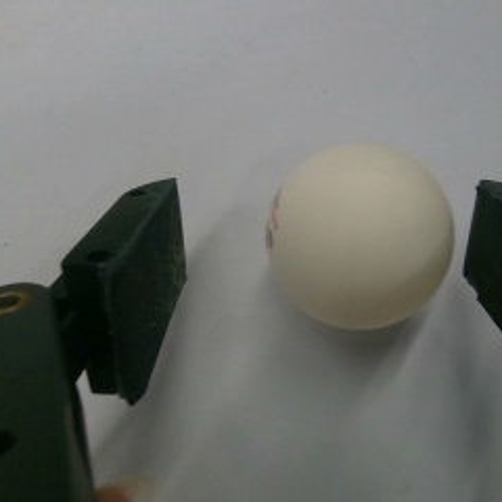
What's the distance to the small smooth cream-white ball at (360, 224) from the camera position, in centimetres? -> Approximately 7.9 cm.
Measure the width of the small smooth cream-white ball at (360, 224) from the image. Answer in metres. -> That'd be about 0.036 m.
